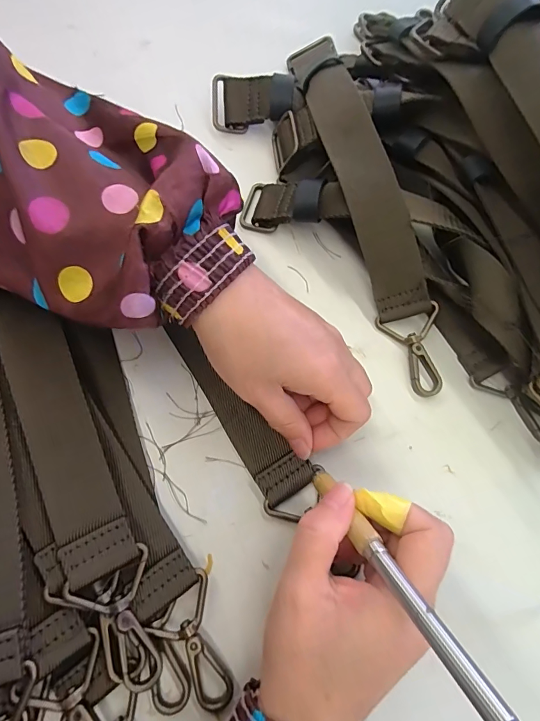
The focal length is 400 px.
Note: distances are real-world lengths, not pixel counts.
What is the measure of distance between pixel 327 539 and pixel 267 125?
317 mm

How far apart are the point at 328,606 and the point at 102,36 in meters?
0.581

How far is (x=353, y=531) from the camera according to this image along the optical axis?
0.613 feet

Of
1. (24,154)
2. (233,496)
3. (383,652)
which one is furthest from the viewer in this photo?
(233,496)

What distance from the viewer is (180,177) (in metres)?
0.180

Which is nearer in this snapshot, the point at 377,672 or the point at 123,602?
the point at 377,672

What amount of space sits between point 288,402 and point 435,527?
0.305ft

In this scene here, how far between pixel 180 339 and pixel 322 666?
18.8 cm

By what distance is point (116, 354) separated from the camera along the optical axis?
0.878 feet

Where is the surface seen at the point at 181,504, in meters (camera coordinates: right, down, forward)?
(-0.053, 0.087, 0.243)

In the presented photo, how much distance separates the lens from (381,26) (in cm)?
32.7

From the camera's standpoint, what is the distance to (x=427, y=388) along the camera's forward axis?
0.889 ft

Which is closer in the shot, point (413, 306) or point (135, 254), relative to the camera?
point (135, 254)

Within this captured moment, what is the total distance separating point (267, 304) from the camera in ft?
0.677

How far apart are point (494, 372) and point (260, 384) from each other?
0.564 ft

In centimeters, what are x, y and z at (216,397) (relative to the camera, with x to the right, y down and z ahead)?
(-3.5, 2.4, 26.2)

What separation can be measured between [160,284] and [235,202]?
62mm

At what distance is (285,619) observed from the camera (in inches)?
6.90

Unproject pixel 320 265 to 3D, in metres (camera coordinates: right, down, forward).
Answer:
(0.038, -0.072, 0.305)

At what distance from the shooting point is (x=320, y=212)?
0.284 metres

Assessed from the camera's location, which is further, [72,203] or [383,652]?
[72,203]

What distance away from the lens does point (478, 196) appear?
274 mm

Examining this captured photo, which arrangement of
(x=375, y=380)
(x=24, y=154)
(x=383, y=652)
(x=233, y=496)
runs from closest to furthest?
(x=383, y=652) < (x=24, y=154) < (x=233, y=496) < (x=375, y=380)
